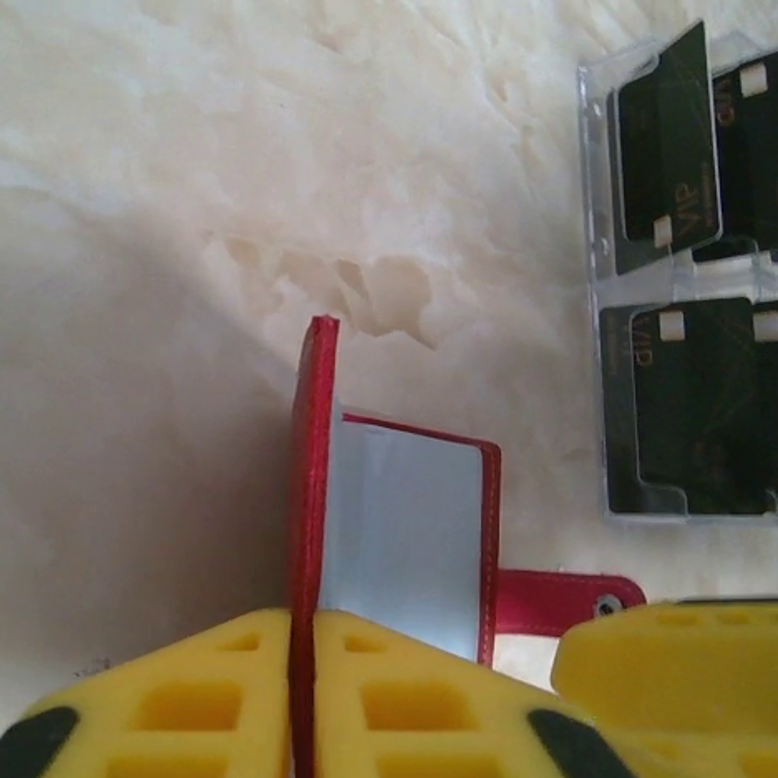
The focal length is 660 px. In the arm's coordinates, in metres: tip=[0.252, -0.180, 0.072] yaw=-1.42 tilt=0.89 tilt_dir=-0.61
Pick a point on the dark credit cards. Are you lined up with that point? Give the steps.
Dark credit cards: at (707, 400)
Spot straight below the gripper: (121, 593)
Offset right in the picture ≈ 0.219 m
Offset up in the picture ≈ 0.058 m
Picture right, in the arm's axes = (cos(yaw), sin(yaw)) = (cos(-1.42), sin(-1.42)) = (0.150, -0.989)
Picture up, in the arm's axes = (-sin(yaw), cos(yaw)) = (0.989, 0.150)
Move = offset right × picture right + offset up × picture up = 0.219 × (0.150, -0.989) + 0.058 × (0.989, 0.150) = (0.090, -0.208) m
Goal = tip + move = (0.252, -0.180) + (0.090, -0.208) = (0.342, -0.388) m
Length of the move = √(0.090² + (-0.208)²) = 0.227 m
Lined up (within 0.02 m)? 0.227 ≥ 0.02, so no
